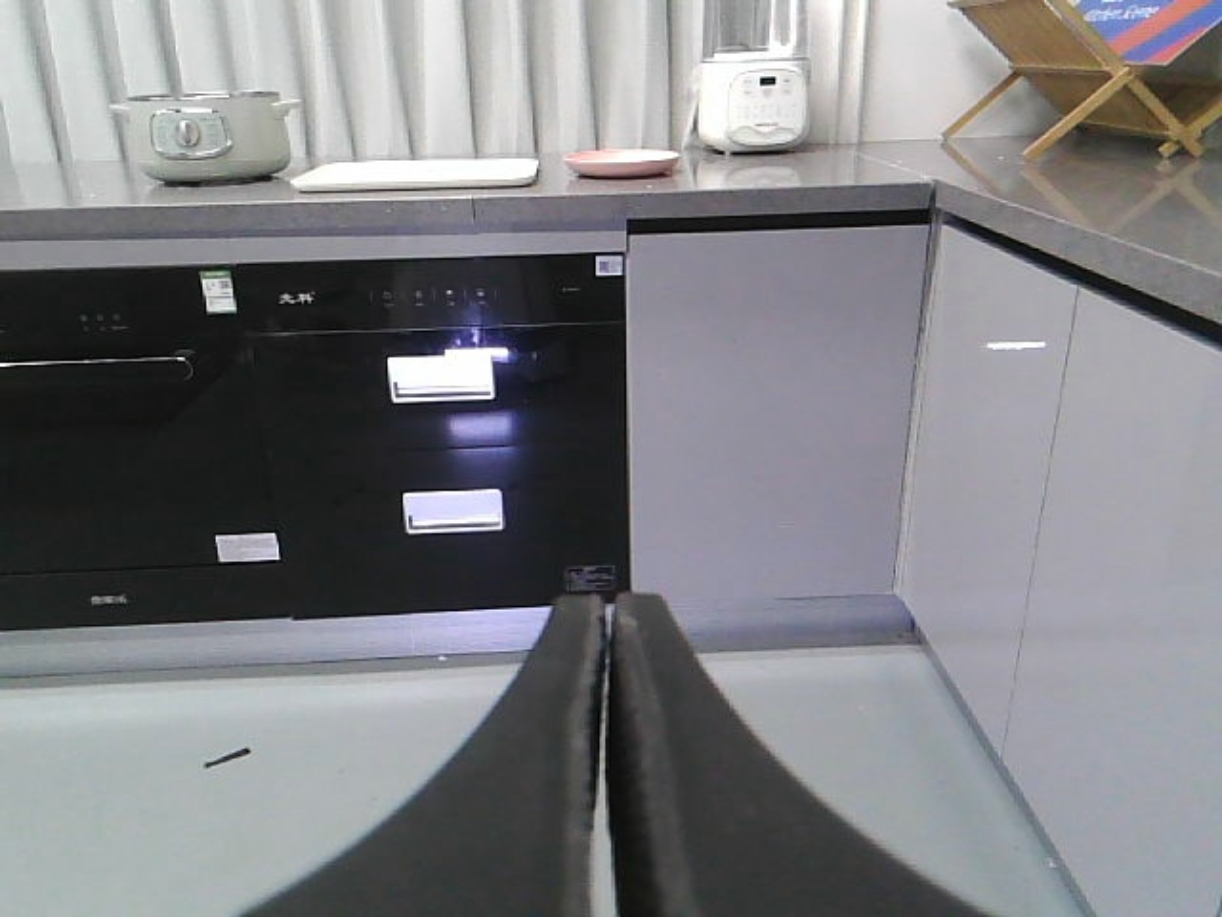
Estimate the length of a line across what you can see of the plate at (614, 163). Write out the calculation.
Actual size ~ 17.8 cm
Edges: (566, 163), (674, 163)
Apparent size = 674 - 566 = 108 px
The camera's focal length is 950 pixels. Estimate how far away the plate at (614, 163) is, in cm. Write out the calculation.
Distance from the camera = focal length * actual size / apparent size = 950 * 17.8 / 108 = 156.6 cm
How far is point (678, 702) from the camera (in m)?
0.09
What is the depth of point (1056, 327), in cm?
107.1
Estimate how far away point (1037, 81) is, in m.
1.82
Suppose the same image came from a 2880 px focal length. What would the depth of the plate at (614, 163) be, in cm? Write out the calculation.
Distance from the camera = focal length * actual size / apparent size = 2880 * 17.8 / 108 = 474.7 cm
